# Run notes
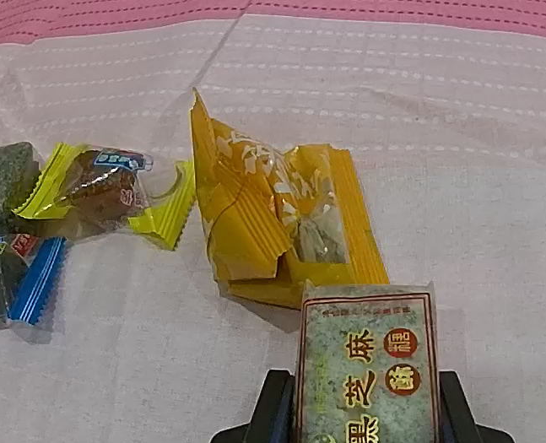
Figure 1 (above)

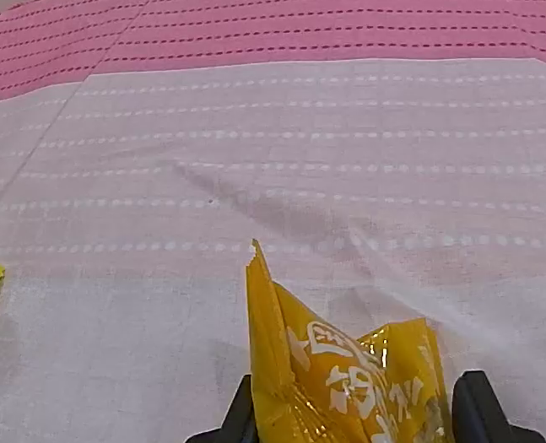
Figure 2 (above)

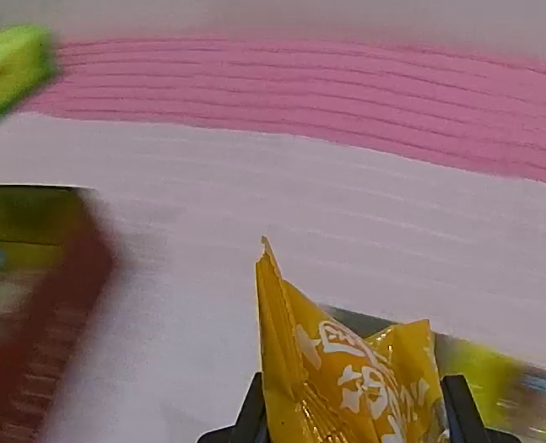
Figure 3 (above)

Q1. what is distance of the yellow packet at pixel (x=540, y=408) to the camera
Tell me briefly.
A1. Around 165 millimeters.

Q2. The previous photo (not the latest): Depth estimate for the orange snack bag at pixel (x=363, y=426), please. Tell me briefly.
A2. 90 millimeters.

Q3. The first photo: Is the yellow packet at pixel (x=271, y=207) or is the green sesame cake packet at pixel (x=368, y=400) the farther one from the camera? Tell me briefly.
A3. Looks like the yellow packet.

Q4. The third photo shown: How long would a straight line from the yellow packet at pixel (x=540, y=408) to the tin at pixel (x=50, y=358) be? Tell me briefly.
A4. approx 216 millimeters

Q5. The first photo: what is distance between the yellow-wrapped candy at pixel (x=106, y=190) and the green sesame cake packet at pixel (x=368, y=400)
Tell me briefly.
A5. ~111 millimeters

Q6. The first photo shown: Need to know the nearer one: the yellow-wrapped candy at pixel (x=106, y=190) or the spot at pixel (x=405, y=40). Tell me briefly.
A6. Going with the yellow-wrapped candy at pixel (x=106, y=190).

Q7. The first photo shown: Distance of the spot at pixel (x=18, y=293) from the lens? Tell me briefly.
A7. The depth is 150 millimeters.

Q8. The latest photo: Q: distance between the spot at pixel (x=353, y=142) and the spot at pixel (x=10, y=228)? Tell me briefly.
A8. Looks like 228 millimeters.

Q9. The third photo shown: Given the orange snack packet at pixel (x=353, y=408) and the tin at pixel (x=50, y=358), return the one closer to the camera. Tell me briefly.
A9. It looks like the orange snack packet is nearer.

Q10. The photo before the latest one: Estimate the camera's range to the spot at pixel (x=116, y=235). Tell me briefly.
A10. Maybe 177 millimeters.

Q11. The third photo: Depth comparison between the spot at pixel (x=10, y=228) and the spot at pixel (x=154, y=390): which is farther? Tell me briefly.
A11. The spot at pixel (x=10, y=228) sits farther back.

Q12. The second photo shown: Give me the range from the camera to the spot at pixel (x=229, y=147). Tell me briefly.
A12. Its depth is about 200 millimeters.

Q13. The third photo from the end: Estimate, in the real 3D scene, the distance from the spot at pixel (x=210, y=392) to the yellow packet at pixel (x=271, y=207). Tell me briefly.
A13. My estimate is 51 millimeters.

